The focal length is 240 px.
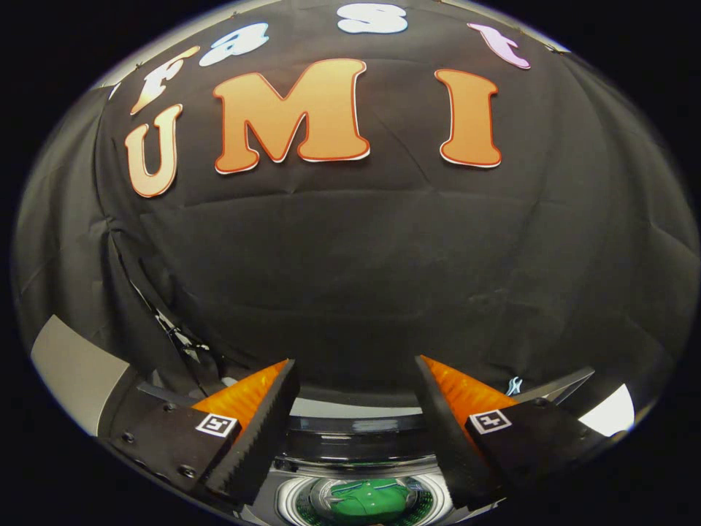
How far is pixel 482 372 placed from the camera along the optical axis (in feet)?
2.698

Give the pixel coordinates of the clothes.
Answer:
[370,500]

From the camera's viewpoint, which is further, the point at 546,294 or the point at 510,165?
the point at 546,294

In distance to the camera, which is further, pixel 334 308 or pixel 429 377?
pixel 334 308

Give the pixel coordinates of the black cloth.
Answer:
(357,277)

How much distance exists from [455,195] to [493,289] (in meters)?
0.346

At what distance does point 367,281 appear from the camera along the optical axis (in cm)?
63.5

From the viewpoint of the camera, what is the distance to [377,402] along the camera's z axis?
0.932 meters

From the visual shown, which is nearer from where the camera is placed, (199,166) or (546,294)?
(199,166)

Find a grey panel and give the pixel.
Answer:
(75, 373)

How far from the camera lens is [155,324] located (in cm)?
77.6

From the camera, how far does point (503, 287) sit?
2.021 ft

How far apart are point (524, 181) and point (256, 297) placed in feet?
2.856

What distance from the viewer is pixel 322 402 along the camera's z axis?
0.971m

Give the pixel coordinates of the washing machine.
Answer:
(357, 446)

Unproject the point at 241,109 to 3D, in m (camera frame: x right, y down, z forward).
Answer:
(-0.274, -0.445, 0.428)

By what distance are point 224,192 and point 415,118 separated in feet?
1.690

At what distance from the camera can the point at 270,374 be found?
0.408 ft

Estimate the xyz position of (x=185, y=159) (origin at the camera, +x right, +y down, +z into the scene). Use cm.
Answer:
(-46.8, -34.3, 49.4)

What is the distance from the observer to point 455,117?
0.421 metres

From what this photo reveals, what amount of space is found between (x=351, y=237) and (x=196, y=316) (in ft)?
2.701
